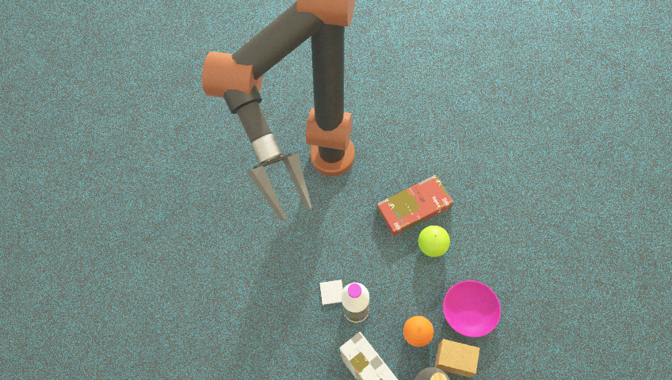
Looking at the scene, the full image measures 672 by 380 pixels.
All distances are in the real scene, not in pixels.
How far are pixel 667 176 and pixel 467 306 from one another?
655mm

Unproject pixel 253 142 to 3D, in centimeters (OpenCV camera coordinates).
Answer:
(-17.0, -9.9, 120.8)

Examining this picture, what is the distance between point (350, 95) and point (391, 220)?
0.419 m

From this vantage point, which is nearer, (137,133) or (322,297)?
(322,297)

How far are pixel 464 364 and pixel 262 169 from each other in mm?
626

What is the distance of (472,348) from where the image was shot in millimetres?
1320

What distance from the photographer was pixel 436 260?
1.490 metres

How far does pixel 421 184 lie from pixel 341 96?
0.346m

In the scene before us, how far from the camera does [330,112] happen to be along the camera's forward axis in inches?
54.27

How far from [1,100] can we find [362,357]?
4.413 ft

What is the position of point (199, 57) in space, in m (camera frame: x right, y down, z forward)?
(-0.417, -0.405, 1.782)

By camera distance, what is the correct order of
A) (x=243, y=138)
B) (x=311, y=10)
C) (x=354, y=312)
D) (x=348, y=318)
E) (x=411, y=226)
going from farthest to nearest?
(x=243, y=138) > (x=411, y=226) > (x=348, y=318) > (x=354, y=312) > (x=311, y=10)

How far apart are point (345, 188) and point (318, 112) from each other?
0.270 meters

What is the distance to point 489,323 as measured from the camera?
4.615 feet

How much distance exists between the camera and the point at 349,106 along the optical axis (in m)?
1.686

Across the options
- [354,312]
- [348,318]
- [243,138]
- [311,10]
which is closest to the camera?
[311,10]

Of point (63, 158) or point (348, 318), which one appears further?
point (63, 158)

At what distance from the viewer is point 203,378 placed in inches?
55.24

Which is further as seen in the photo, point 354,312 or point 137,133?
point 137,133

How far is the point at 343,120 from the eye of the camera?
143.3cm

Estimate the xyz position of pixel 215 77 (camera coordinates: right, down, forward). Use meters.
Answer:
(-0.246, -0.230, 1.197)

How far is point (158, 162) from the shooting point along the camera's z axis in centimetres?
164.3

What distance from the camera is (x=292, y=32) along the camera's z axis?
3.819ft
